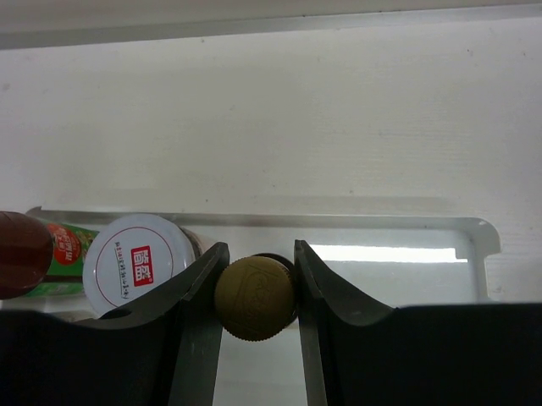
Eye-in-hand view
Operator: Do you think the white-lidded spice jar @ (133,265) or the small yellow-capped bottle @ (255,298) is closer to the camera?
A: the white-lidded spice jar B: the small yellow-capped bottle
Robot: B
Operator: When you look at this picture and think about how far things are from the camera, which would you say is nearer, point (151,16) or point (335,114)?
A: point (335,114) B: point (151,16)
Robot: A
Operator: how far away is the small yellow-capped bottle @ (255,298) from the white-lidded spice jar @ (133,265)
A: 5.2 centimeters B: 35.1 centimeters C: 9.9 centimeters D: 18.6 centimeters
Robot: C
Operator: Need depth of point (408,96) from the camera.
A: 29.1 centimeters B: 61.8 centimeters C: 13.7 centimeters
Robot: A
Operator: Find the depth of point (269,158).
A: 5.1 centimeters B: 9.1 centimeters C: 16.3 centimeters D: 29.1 centimeters
Robot: D
Operator: What's the range from the camera to point (503,231)?
A: 93.9 centimeters B: 25.6 centimeters C: 180.0 centimeters D: 49.0 centimeters
Robot: B
